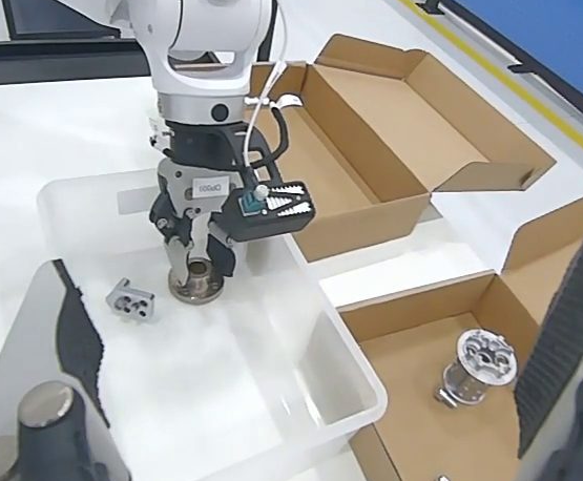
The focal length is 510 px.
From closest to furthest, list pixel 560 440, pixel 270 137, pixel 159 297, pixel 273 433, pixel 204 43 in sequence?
pixel 560 440 < pixel 204 43 < pixel 273 433 < pixel 159 297 < pixel 270 137

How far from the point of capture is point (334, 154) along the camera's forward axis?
2.267 ft

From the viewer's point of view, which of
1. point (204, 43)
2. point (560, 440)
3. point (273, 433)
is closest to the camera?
point (560, 440)

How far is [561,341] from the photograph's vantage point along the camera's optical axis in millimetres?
89

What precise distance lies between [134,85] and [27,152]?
0.611 feet

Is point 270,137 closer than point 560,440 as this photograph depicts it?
No

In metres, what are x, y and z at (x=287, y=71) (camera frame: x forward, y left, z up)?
(0.748, 0.008, 0.249)

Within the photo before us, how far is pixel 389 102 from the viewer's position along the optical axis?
761mm

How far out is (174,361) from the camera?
1.514 feet

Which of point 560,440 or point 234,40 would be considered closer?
point 560,440

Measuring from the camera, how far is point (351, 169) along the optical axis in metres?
0.675

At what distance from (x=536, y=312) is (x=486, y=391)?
0.089 metres

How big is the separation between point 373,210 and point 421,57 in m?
0.397

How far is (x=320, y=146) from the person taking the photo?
27.37 inches

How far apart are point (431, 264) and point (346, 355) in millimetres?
234

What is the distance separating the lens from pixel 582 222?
495mm

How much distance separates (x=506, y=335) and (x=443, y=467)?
0.152m

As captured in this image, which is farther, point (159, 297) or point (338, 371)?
point (159, 297)

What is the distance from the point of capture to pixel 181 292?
0.504 m

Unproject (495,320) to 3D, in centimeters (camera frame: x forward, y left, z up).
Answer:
(52.0, -21.4, -8.9)

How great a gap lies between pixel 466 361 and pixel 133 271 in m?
0.326

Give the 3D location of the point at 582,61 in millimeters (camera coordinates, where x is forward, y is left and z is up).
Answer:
(1943, -1229, 746)

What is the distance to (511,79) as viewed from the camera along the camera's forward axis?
2186 millimetres
